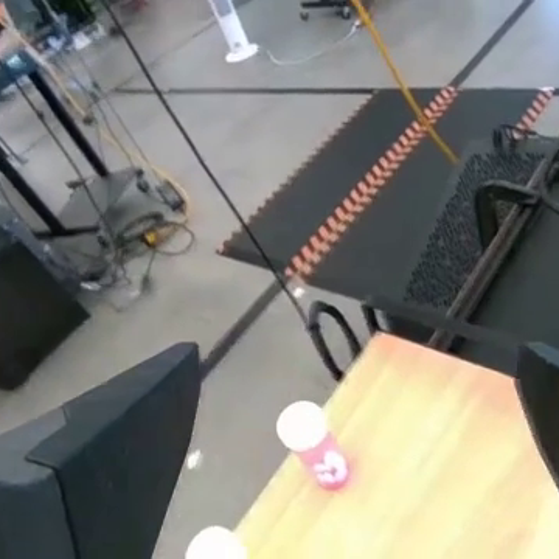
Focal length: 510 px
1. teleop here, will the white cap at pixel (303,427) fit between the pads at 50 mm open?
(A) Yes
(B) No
A
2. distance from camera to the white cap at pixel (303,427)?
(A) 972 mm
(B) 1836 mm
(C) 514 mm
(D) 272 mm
D
